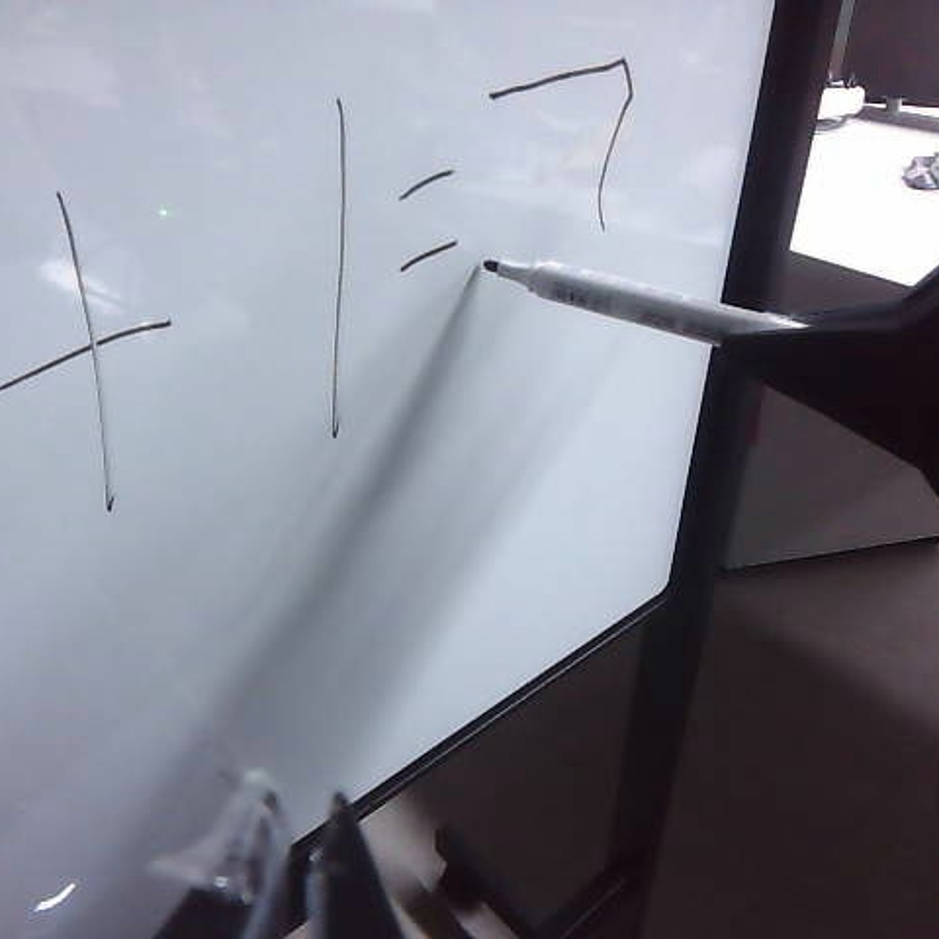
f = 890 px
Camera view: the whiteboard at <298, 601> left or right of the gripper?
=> Left, as far as I can tell.
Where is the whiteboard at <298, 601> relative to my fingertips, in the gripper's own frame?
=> Go 0.032 m left, 0.158 m down and 0.246 m forward.
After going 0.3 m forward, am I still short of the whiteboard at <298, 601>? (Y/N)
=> N
